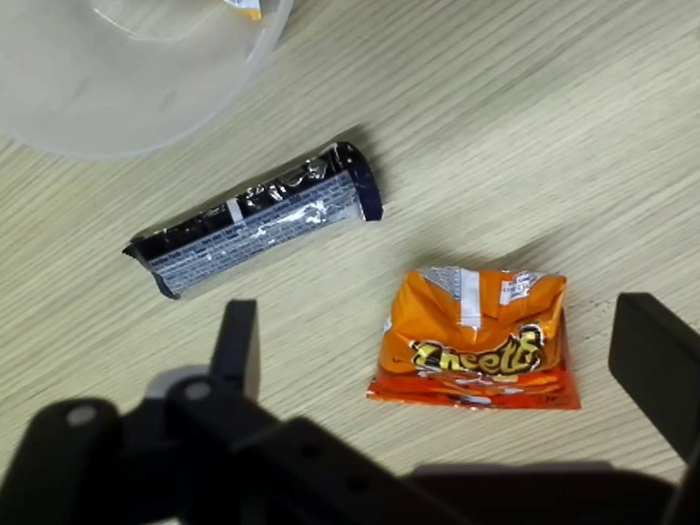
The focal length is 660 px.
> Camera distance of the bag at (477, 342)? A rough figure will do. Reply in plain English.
Seen from the camera, the bag at (477, 342) lies at a depth of 342 mm.
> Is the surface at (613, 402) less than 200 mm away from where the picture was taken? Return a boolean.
False
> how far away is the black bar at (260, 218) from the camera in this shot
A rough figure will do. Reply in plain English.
The depth at the black bar at (260, 218) is 360 mm.
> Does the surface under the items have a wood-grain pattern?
Yes, it does.
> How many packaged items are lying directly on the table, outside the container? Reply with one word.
Two
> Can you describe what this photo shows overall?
A light, wood-grained surface is seen from above with two packaged items lying on it, one in a dark wrapper and one in an orange packet. Part of a translucent round container is in the top left corner. Black gripper parts reach in along the bottom and right edges.
